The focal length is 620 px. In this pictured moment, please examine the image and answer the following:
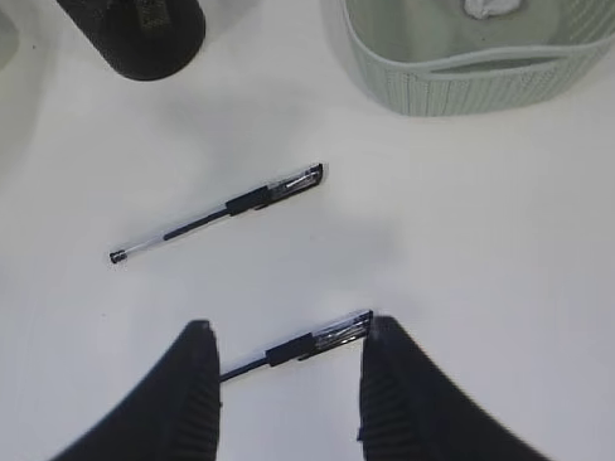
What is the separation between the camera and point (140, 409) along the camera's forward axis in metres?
0.09

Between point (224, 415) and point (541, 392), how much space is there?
0.18m

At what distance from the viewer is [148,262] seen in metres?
0.40

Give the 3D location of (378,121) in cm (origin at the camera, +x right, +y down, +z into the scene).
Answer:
(4.7, -7.2, 40.6)

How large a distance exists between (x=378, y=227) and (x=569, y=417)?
14.7cm

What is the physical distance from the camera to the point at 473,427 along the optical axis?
8.1 cm

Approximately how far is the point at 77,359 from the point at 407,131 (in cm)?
25.7

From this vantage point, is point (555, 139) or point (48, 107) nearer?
point (555, 139)

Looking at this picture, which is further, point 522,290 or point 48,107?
point 48,107

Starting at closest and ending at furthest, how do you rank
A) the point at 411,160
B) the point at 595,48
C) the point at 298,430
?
the point at 595,48, the point at 298,430, the point at 411,160

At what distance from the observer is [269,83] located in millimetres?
426

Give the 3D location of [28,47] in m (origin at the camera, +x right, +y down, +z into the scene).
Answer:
(-0.213, -0.140, 0.465)

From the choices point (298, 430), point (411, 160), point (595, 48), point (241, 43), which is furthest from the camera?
point (241, 43)

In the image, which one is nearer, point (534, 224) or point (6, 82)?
point (534, 224)

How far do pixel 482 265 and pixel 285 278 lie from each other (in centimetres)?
11.9

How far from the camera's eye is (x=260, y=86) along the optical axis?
0.43m

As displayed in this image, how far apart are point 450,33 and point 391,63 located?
0.389 feet

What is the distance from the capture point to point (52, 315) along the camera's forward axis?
15.93 inches

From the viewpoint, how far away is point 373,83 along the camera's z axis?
363 millimetres

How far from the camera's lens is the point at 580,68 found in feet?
1.10

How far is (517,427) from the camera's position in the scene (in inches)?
13.60

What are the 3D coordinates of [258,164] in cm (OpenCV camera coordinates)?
(-3.2, -4.4, 41.1)

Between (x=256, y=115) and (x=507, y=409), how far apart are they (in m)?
0.24
